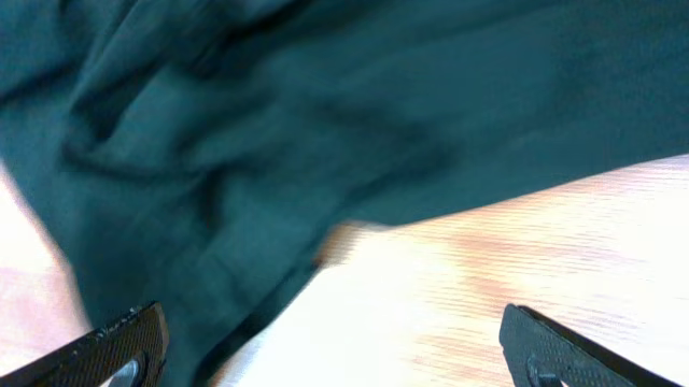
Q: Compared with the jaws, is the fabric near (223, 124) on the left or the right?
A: left
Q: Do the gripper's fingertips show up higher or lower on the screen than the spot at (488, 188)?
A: lower
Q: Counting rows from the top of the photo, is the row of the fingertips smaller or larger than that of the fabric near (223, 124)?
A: larger
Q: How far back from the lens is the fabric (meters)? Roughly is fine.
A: 0.22 m
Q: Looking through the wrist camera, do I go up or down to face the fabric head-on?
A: up
